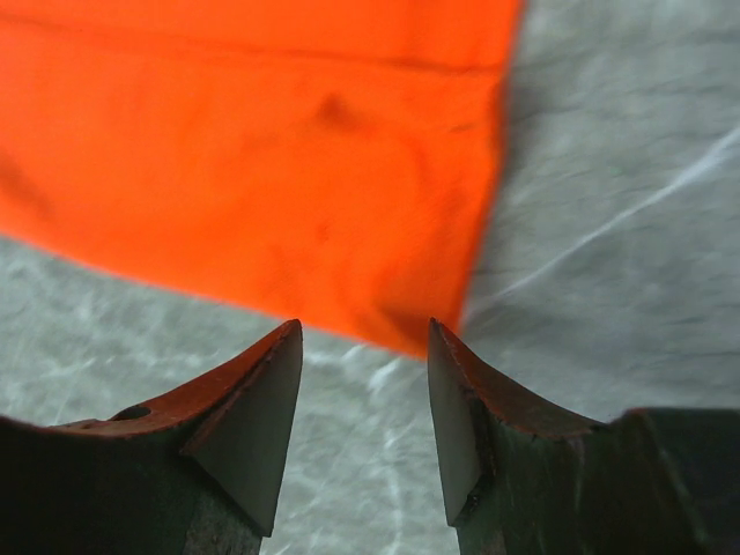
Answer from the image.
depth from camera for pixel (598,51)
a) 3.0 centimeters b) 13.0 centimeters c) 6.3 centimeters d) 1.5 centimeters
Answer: b
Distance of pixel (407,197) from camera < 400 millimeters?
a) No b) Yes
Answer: b
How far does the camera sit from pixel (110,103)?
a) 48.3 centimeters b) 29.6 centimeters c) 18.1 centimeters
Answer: c
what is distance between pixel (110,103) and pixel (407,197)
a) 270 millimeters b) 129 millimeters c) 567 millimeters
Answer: b
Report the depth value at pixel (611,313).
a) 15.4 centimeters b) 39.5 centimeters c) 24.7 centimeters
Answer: a
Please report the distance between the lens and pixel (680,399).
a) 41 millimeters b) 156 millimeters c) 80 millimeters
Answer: b
